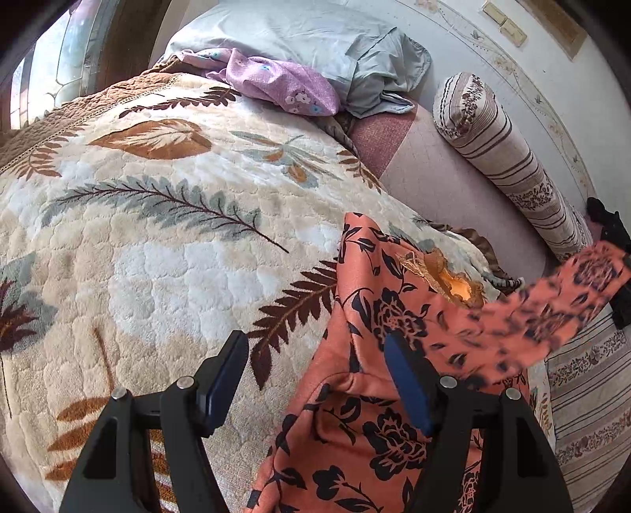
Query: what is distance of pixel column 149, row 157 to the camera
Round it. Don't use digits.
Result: Twenty centimetres
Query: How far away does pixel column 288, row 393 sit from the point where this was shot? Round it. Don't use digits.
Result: Fifteen centimetres
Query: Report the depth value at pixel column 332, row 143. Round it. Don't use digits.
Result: Forty centimetres
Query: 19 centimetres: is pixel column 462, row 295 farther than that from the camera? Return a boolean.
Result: True
